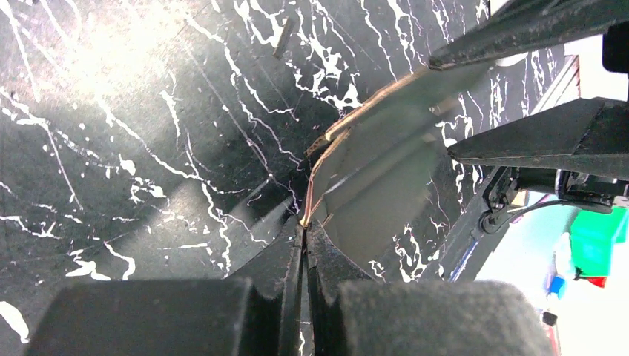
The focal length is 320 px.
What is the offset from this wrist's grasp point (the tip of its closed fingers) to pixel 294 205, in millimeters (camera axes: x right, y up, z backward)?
(-10, -2, -111)

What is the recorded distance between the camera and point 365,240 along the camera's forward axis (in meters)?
0.314

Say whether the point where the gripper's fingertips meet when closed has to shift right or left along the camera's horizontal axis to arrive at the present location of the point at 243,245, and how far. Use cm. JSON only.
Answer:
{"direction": "left", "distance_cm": 4.6}

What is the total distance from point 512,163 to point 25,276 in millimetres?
242

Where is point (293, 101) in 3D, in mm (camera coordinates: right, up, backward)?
(-12, 60, -245)

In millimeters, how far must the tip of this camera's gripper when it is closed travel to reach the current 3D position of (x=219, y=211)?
94

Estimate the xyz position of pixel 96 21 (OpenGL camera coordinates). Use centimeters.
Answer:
(-11.1, 8.4, -16.5)

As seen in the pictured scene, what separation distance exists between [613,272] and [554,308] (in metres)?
0.230

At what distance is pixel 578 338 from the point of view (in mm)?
839

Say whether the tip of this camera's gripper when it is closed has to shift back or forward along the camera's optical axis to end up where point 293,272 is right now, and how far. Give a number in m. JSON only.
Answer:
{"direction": "back", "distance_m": 0.066}

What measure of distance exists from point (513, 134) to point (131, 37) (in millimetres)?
204

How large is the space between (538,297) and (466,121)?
0.551m

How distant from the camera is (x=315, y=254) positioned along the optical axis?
9.3 cm

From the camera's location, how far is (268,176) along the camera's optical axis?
24.2 cm

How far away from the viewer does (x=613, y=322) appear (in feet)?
2.737

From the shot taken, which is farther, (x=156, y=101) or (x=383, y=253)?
(x=383, y=253)

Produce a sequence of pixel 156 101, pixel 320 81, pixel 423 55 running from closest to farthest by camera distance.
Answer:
pixel 156 101
pixel 320 81
pixel 423 55

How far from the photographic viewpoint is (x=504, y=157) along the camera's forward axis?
0.449 feet

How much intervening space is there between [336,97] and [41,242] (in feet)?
0.717

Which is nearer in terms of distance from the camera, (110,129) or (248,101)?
(110,129)

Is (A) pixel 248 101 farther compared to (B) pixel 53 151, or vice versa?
(A) pixel 248 101

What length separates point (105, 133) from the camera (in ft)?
0.575

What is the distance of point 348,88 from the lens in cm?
27.7

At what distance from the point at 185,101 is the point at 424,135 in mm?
256

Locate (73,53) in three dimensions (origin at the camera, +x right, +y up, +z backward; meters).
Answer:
(-0.120, 0.065, -0.162)

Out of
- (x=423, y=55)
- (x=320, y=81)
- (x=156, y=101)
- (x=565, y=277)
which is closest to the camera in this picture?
(x=156, y=101)

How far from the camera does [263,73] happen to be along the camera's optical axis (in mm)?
227
